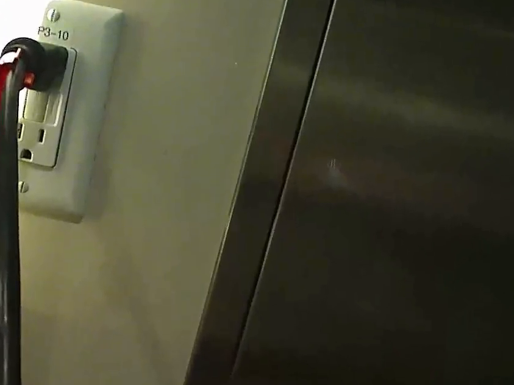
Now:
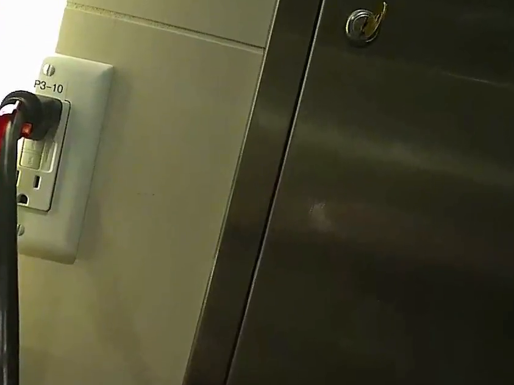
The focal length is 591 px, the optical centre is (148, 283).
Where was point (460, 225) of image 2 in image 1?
[484, 186]
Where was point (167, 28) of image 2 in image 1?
out of view
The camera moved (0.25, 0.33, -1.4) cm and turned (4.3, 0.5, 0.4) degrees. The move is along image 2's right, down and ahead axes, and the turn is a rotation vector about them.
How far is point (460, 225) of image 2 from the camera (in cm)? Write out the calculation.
Same point in image 1: (484, 186)
Lens distortion: too large to triangulate
Depth ≈ 36.8 cm
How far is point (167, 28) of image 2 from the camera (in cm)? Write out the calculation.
Same point in image 1: out of view, so can't triangulate
Depth ≈ 34.6 cm
